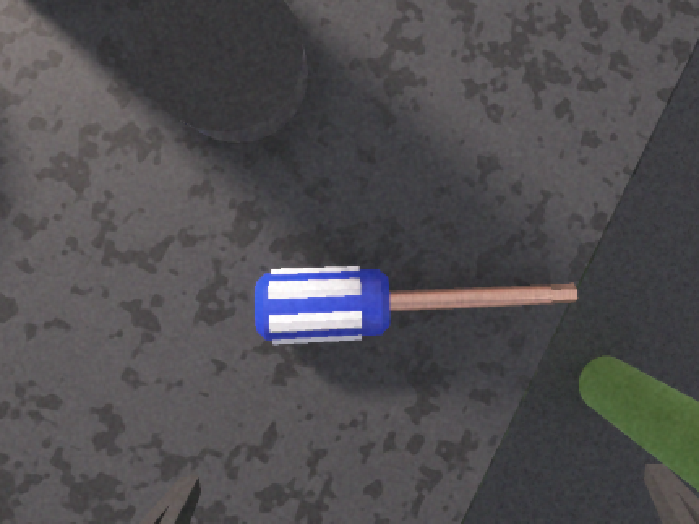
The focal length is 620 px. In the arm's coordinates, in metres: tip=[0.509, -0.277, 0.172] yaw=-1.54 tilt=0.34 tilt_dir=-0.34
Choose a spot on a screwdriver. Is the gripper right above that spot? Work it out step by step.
Screwdriver: pixel (367, 302)
Where the gripper would land: (390, 374)
Error right in the image ≈ -0.009 m
Error up in the image ≈ 0.031 m
Image right, in the arm's axes = (cos(yaw), sin(yaw)) = (cos(-1.54), sin(-1.54)) = (0.031, -1.000)
Image up, in the arm's axes = (-sin(yaw), cos(yaw)) = (1.000, 0.031)
Move = error right × image right + error up × image up = -0.009 × (0.031, -1.000) + 0.031 × (1.000, 0.031) = (0.031, 0.010) m
New position = tip + move = (0.509, -0.277) + (0.031, 0.010) = (0.540, -0.267) m
Distance to move = √(0.031² + 0.010²) = 0.033 m
Lined up (within 0.02 m)? 0.033 ≥ 0.02, so no
